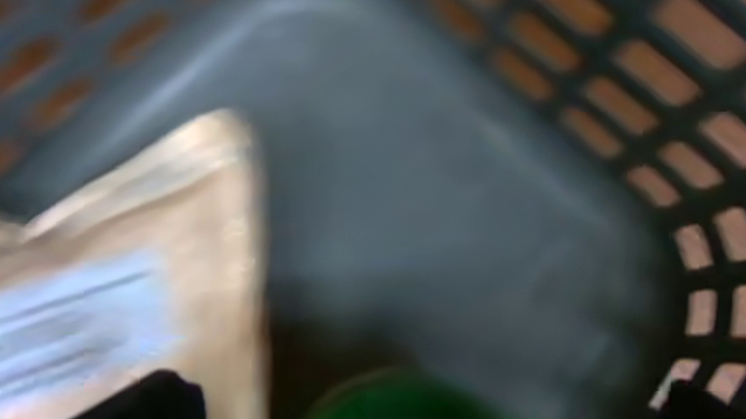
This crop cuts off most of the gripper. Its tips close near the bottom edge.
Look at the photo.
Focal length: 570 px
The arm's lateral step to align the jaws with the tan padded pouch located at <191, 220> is 7.5cm to the left.
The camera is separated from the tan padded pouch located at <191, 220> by 18.6cm.
